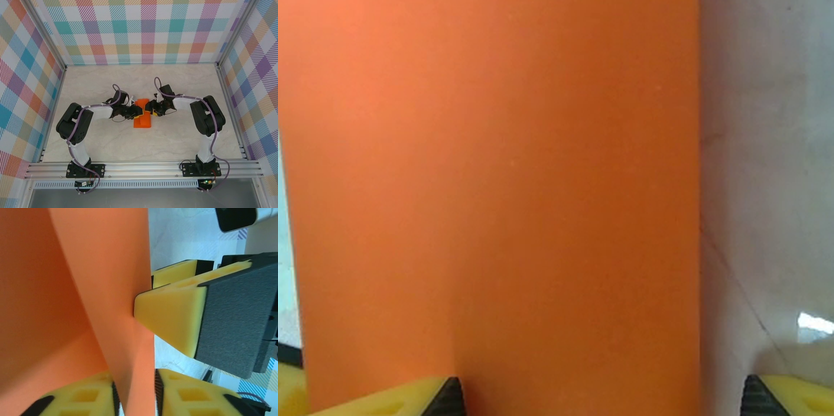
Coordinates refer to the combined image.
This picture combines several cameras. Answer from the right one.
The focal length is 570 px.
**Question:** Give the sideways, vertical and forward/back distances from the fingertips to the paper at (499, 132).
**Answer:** 15 mm to the left, 43 mm up, 12 mm forward

